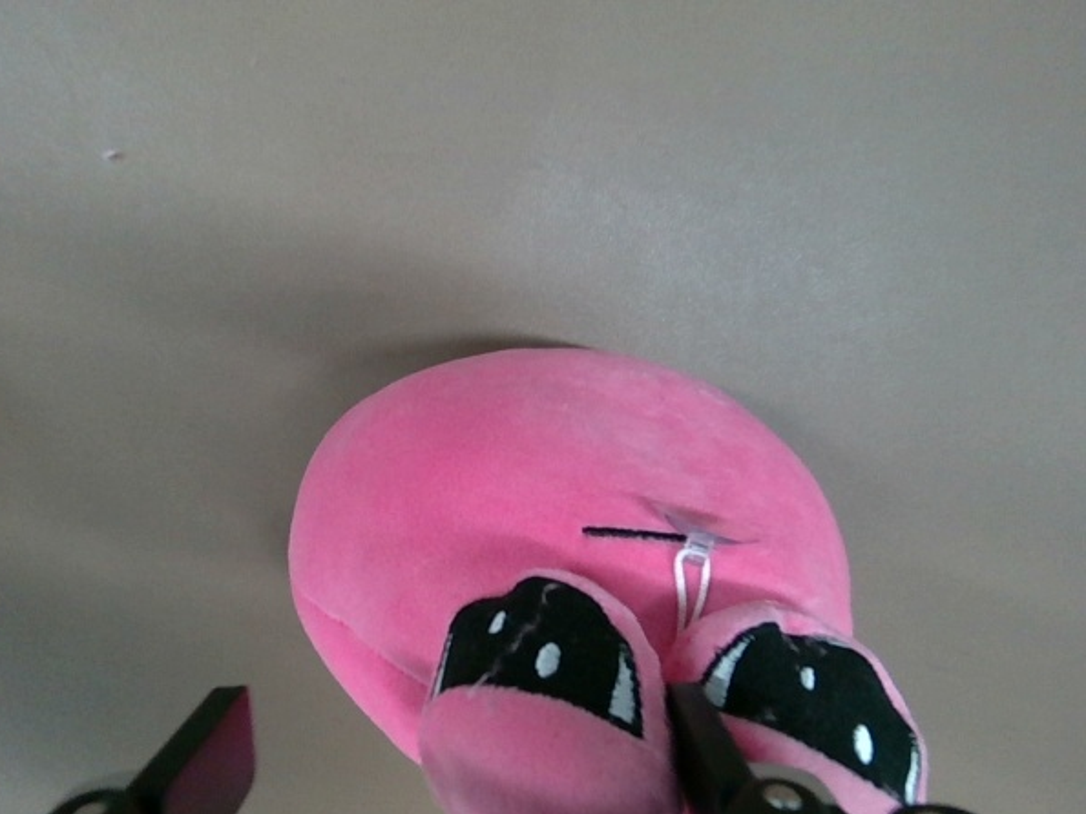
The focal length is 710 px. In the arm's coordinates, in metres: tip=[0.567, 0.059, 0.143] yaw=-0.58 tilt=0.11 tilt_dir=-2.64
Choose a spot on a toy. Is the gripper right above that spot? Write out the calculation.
Toy: pixel (541, 537)
Spot straight below the gripper: (459, 698)
Offset right in the picture ≈ 0.019 m
Offset up in the picture ≈ 0.027 m
Picture right, in the arm's axes = (cos(yaw), sin(yaw)) = (cos(-0.58), sin(-0.58)) = (0.836, -0.548)
Picture up, in the arm's axes = (-sin(yaw), cos(yaw)) = (0.548, 0.836)
Move = offset right * picture right + offset up * picture up = 0.019 * (0.836, -0.548) + 0.027 * (0.548, 0.836) = (0.031, 0.012) m
Target = tip + move = (0.567, 0.059) + (0.031, 0.012) = (0.598, 0.071) m
Distance to move = sqrt(0.031^2 + 0.012^2) = 0.033 m
Lined up (within 0.02 m)? 0.033 >= 0.02, so no
